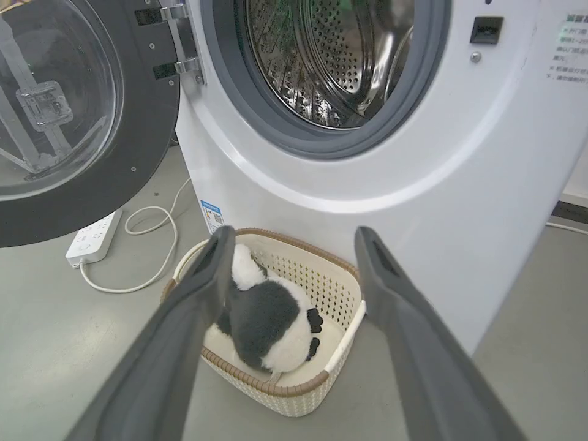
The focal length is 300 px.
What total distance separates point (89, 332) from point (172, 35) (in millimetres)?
589

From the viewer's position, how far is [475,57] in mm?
268

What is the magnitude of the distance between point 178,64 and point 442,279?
50.1cm

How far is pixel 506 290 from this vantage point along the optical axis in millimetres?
357

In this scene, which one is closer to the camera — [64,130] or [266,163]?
[64,130]

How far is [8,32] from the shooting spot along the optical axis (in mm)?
302

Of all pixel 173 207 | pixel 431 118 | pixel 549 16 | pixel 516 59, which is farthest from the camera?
pixel 173 207

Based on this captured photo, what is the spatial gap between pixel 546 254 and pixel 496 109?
575 millimetres

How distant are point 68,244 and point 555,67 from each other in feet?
3.517

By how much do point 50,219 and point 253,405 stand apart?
424 mm

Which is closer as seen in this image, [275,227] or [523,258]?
[523,258]

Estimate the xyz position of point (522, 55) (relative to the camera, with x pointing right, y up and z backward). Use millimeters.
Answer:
(185, 134, -240)

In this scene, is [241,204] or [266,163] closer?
[266,163]

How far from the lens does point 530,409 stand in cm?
44.0

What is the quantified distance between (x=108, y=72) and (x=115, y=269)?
1.739ft

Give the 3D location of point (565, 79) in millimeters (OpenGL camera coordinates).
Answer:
(209, 108, -226)

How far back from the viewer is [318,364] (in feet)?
1.645

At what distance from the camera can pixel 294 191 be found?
19.80 inches

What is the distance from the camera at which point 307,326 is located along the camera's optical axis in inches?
18.32

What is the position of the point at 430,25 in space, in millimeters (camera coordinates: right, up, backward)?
(127, 181, -275)

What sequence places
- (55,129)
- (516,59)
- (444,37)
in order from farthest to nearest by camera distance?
(55,129) → (444,37) → (516,59)

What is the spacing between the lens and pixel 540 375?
475 mm

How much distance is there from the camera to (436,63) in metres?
0.291
